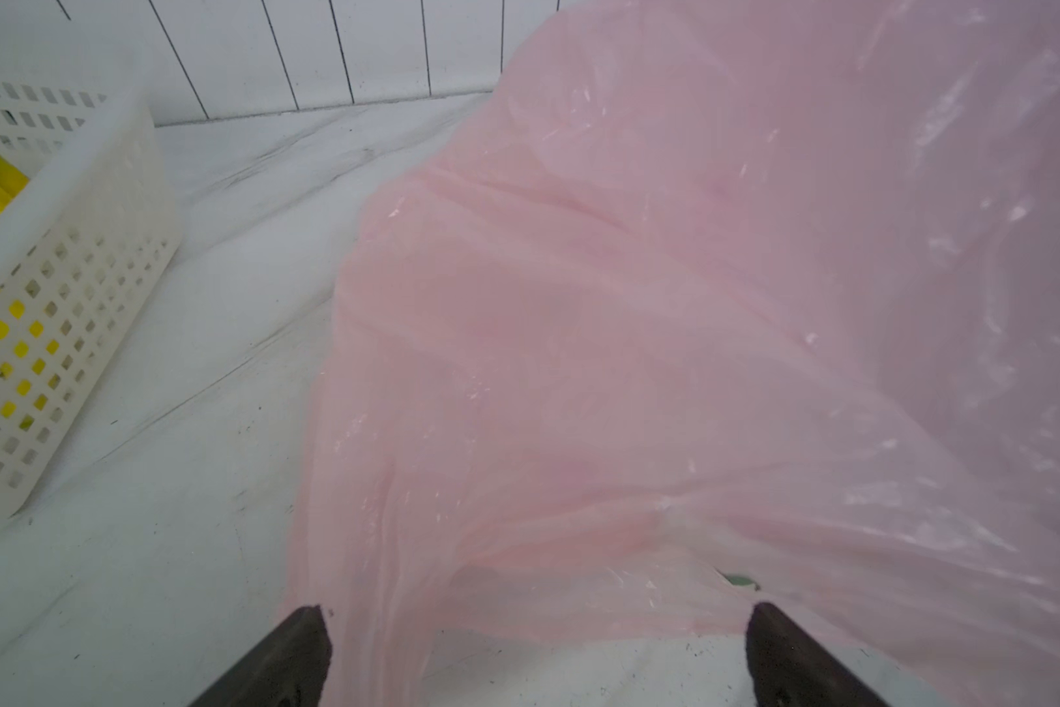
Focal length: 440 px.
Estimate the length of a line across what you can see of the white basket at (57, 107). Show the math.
Physical size ≈ 25.2 cm
Edges: (27, 27), (27, 496)
Size in pixels = 496 − 27 = 469 px
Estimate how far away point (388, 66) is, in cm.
41.2
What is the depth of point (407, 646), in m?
0.191
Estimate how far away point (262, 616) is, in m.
0.192
